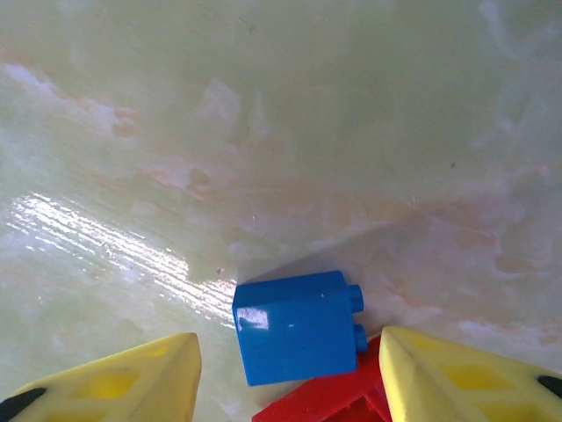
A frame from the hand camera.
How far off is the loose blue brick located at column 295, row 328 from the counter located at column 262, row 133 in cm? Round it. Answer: Best guess: 7 cm.
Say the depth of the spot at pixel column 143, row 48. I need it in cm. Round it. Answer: 10 cm from the camera.
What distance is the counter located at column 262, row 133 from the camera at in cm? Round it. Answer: Estimated at 11 cm.
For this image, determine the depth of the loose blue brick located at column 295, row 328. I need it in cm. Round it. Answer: About 11 cm.
